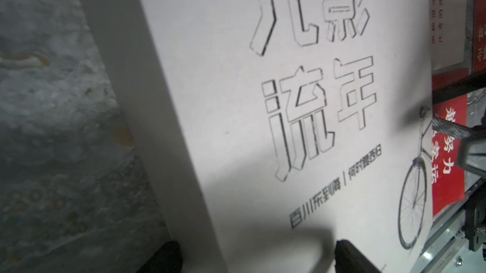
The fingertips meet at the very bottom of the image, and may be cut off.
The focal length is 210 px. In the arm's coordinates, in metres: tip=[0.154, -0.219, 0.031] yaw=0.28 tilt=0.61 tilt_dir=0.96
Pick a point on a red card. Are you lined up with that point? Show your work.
Red card: pixel (484, 42)
Where the gripper would land if lowered vertically: (260, 254)
Gap right in the picture ≈ 0.306 m
Gap up in the picture ≈ 0.136 m
Picture right, in the arm's axes = (cos(yaw), sin(yaw)) = (cos(0.28), sin(0.28)) = (0.961, 0.276)
Picture up, in the arm's axes = (-sin(yaw), cos(yaw)) = (-0.276, 0.961)
Move = gap right × picture right + gap up × picture up = 0.306 × (0.961, 0.276) + 0.136 × (-0.276, 0.961) = (0.257, 0.215) m
Target = tip + move = (0.154, -0.219) + (0.257, 0.215) = (0.411, -0.004) m
Distance to move = √(0.257² + 0.215²) = 0.335 m
Lined up (within 0.02 m)? 0.335 ≥ 0.02, so no
